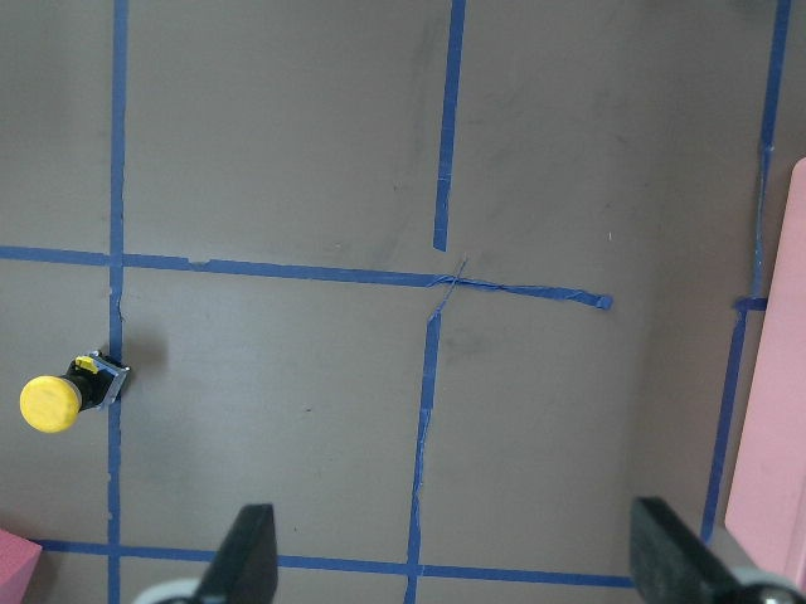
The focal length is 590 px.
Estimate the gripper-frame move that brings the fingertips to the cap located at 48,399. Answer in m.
left by 0.246 m, down by 0.027 m, forward by 0.214 m
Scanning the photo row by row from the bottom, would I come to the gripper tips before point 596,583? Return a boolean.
false
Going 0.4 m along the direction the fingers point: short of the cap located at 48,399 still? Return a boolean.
false
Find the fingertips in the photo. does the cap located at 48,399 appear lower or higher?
higher
